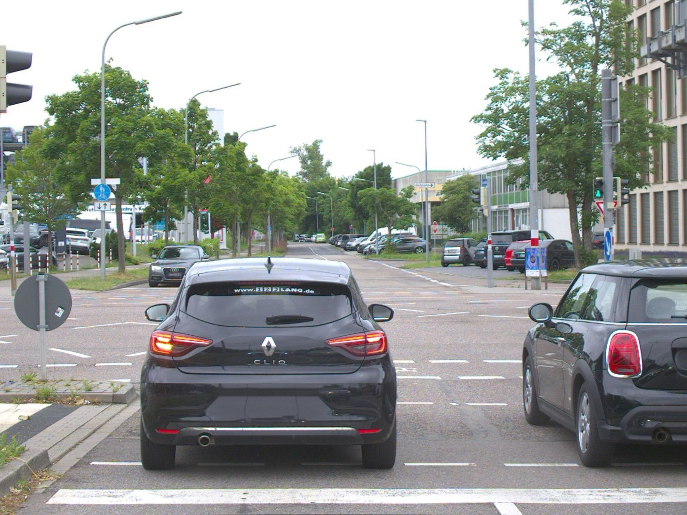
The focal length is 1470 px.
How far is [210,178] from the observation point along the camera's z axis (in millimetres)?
66591

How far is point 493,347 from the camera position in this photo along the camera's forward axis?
20711 millimetres

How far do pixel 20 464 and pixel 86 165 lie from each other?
150 ft

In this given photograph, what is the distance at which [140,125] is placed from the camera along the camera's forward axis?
5264 centimetres

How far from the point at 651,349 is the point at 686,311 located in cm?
39

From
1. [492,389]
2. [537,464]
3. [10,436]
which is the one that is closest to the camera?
[537,464]

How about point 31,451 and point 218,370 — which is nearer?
point 218,370

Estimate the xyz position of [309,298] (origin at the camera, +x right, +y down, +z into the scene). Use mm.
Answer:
(-216, 262, 9397)

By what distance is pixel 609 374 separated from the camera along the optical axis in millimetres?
9583

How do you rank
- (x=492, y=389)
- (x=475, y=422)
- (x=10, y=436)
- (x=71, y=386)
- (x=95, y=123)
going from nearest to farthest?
1. (x=10, y=436)
2. (x=475, y=422)
3. (x=71, y=386)
4. (x=492, y=389)
5. (x=95, y=123)

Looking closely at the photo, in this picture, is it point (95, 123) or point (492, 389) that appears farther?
point (95, 123)

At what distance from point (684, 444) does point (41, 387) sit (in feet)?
23.9

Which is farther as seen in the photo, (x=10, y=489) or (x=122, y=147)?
(x=122, y=147)

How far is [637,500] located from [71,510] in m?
3.39

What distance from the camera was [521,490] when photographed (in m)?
9.26

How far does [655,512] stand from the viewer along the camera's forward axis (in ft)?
27.7

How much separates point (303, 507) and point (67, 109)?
4771 centimetres

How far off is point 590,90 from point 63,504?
154 feet

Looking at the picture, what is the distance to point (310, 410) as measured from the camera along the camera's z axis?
907cm

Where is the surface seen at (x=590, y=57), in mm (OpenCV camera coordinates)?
(9035, -7276, 53976)

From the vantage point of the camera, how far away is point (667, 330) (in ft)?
31.2

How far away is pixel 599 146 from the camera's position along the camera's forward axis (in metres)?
54.3

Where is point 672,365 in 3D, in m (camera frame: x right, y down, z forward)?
(2.14, 0.70, 9.59)
